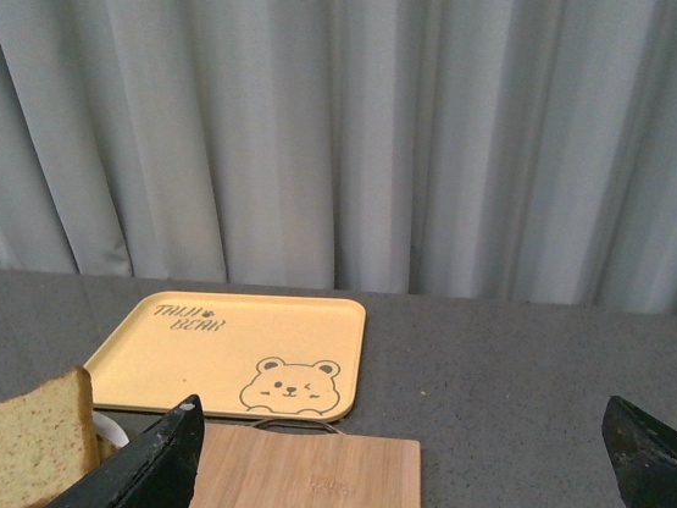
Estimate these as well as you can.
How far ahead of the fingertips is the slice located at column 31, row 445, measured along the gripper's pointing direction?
183mm
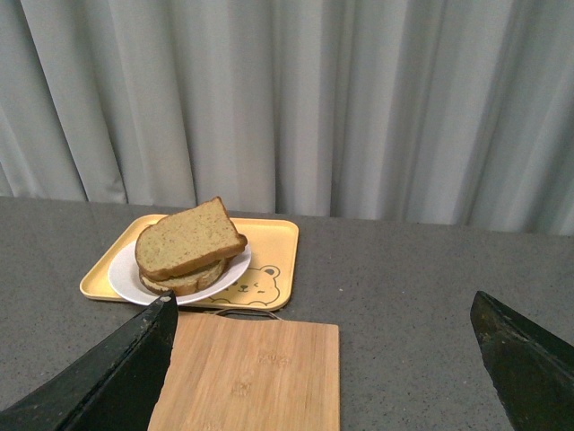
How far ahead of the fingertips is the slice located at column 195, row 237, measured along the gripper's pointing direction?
339mm
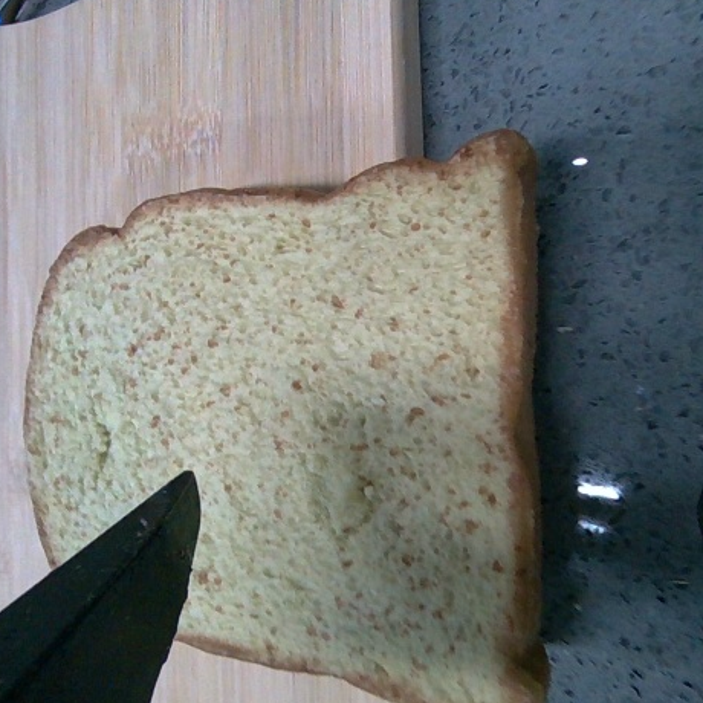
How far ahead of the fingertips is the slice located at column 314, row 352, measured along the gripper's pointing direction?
37mm
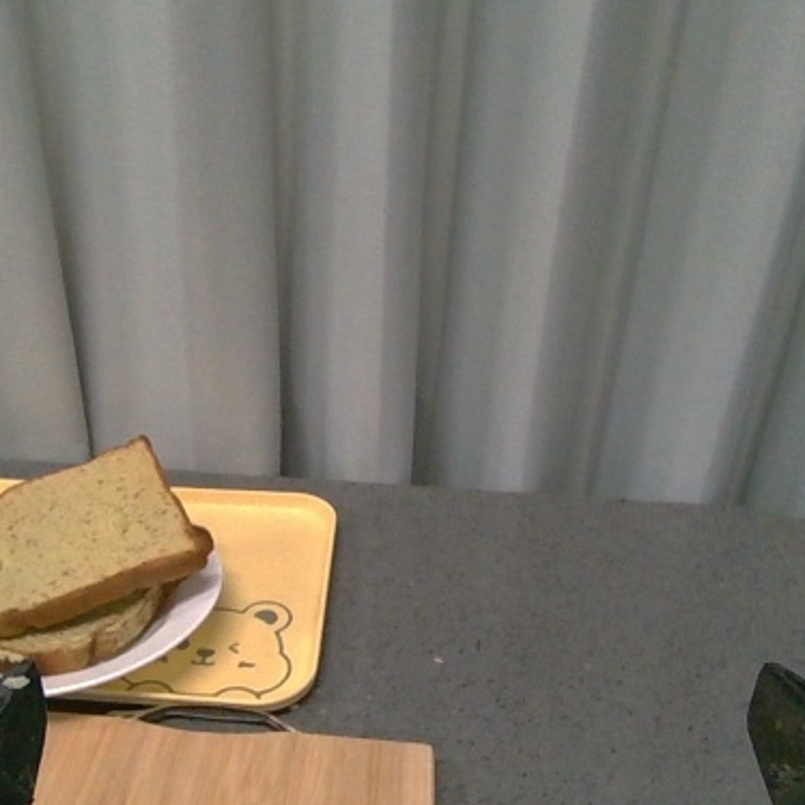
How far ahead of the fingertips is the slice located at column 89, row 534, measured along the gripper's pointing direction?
338mm
